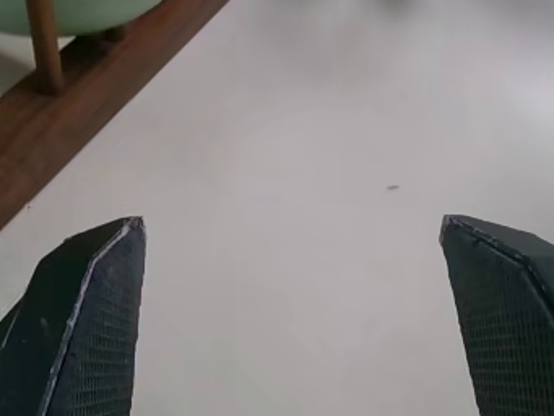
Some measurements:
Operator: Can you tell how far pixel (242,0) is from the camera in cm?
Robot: 30.0 centimeters
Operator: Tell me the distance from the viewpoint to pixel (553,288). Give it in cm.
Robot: 7.5 centimeters
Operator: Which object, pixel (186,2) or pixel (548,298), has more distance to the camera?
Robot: pixel (186,2)
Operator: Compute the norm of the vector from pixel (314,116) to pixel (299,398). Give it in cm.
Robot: 11.8 centimeters
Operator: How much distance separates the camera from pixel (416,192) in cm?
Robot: 22.5 centimeters
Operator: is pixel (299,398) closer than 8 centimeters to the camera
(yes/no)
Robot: no
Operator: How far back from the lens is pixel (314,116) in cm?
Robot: 24.8 centimeters
